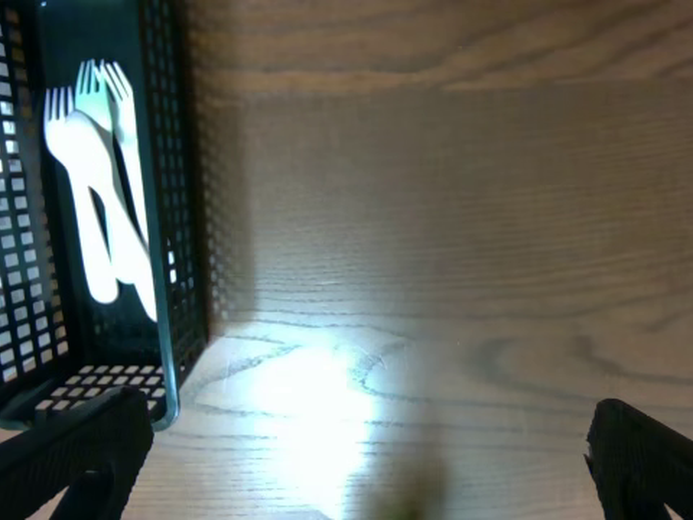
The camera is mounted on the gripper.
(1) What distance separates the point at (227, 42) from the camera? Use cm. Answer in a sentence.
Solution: The point at (227, 42) lies at roughly 32.6 centimeters from the camera.
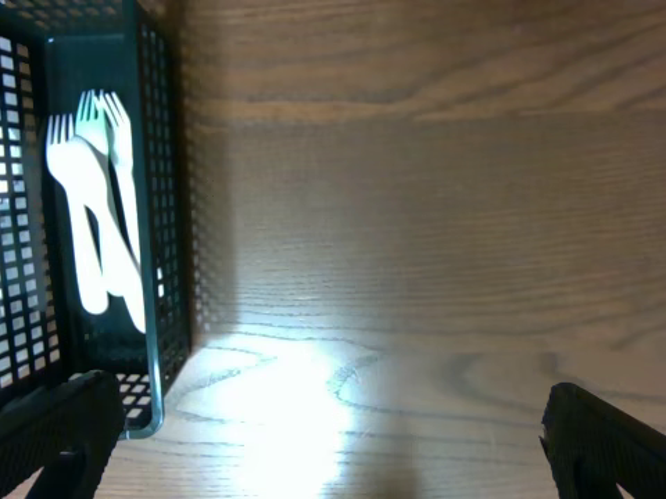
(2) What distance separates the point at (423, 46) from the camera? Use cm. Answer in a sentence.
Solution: The point at (423, 46) lies at roughly 32.3 centimeters from the camera.
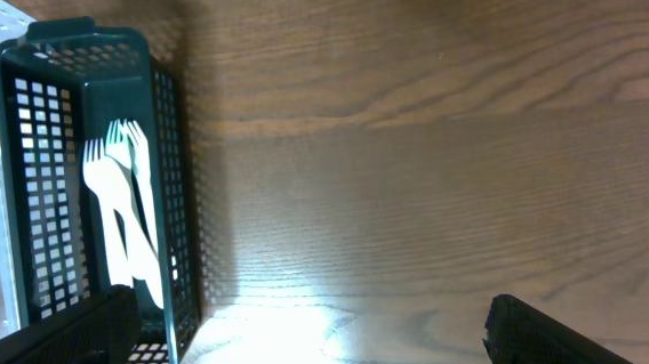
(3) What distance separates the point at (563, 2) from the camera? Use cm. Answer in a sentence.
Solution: The point at (563, 2) lies at roughly 34.0 centimeters from the camera.
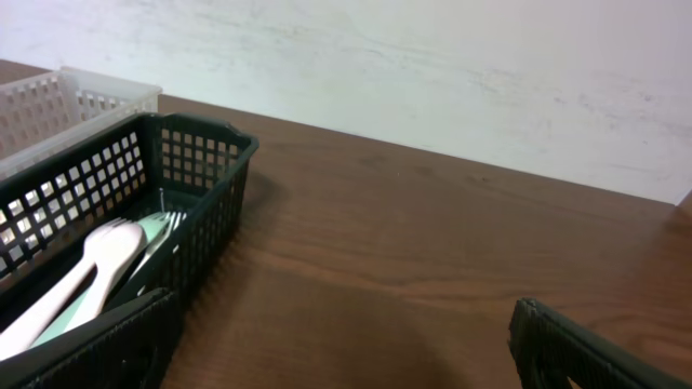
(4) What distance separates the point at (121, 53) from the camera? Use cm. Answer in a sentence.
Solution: The point at (121, 53) lies at roughly 57.7 centimeters from the camera.
